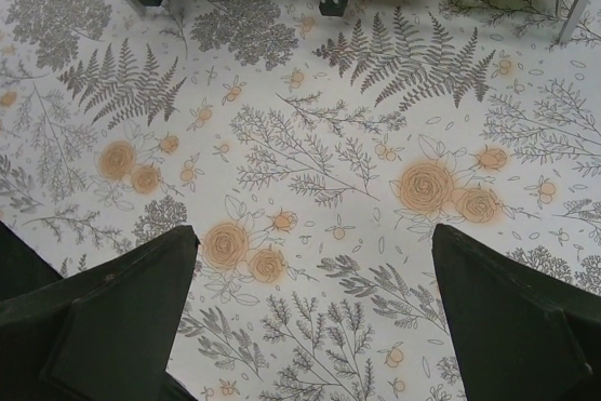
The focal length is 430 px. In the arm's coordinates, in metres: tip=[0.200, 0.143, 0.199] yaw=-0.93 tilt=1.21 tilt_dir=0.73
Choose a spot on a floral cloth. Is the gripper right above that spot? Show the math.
Floral cloth: pixel (312, 142)
Spot straight below the gripper: (372, 282)
Offset right in the image: about -0.047 m
Offset up in the image: about 0.120 m
Image right, in the arm's axes = (cos(yaw), sin(yaw)) = (cos(-0.93), sin(-0.93)) = (0.598, -0.802)
Image up, in the arm's axes = (-sin(yaw), cos(yaw)) = (0.802, 0.598)
Move = offset right * image right + offset up * image up = -0.047 * (0.598, -0.802) + 0.120 * (0.802, 0.598) = (0.068, 0.109) m
Target = tip + move = (0.200, 0.143) + (0.068, 0.109) = (0.268, 0.252) m
Distance to move = sqrt(0.068^2 + 0.109^2) = 0.128 m
Lined up (within 0.02 m)? 0.128 >= 0.02, so no
